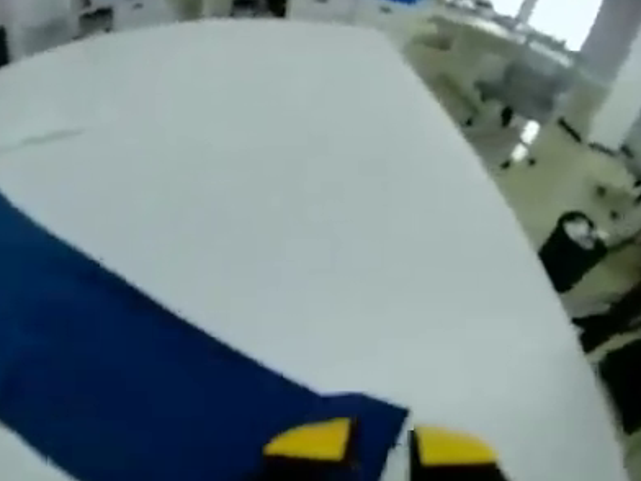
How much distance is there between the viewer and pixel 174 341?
0.174m

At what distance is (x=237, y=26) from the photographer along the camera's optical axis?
0.700 metres

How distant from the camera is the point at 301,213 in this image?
257mm

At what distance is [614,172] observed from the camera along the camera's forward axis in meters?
2.441

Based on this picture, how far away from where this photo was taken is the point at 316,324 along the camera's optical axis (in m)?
0.193

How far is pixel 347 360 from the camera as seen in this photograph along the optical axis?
179 millimetres

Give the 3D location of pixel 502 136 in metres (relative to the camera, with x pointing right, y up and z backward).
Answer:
(1.382, 0.841, -2.323)

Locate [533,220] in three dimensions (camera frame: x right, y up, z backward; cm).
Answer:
(116.1, 13.2, -162.9)

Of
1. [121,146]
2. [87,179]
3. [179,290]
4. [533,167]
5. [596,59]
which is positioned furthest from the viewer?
[596,59]

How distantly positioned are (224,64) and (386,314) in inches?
18.68

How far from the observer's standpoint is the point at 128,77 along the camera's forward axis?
44.5 centimetres

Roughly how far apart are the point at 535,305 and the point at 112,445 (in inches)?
11.29

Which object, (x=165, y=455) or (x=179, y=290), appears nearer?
(x=165, y=455)

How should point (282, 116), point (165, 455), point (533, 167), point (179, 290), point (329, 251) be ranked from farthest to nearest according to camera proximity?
point (533, 167), point (282, 116), point (329, 251), point (179, 290), point (165, 455)

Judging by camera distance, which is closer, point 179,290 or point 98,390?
point 98,390

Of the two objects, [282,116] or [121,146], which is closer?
[121,146]

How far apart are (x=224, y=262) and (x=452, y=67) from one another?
3275 millimetres

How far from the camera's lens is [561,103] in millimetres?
1661

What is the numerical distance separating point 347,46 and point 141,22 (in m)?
1.905

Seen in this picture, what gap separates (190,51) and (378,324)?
59.5 centimetres

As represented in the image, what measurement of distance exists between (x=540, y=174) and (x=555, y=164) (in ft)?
1.256

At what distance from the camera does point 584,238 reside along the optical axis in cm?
108.1

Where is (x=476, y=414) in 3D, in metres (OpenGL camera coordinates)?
(0.084, -0.097, -0.159)
